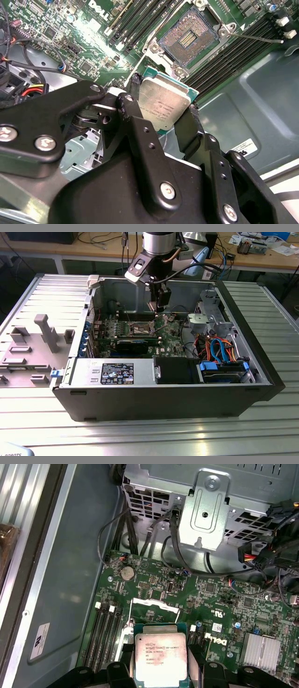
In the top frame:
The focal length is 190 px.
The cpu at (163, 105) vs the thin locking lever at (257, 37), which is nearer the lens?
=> The cpu is closer.
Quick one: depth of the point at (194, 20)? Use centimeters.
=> About 21.7 cm from the camera.
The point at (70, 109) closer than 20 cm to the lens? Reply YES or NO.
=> YES
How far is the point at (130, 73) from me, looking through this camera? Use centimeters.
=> The depth is 26.1 cm.
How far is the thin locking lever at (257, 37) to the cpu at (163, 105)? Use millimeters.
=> About 167 mm, straight-line.
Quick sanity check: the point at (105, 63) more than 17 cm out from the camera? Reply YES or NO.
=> YES
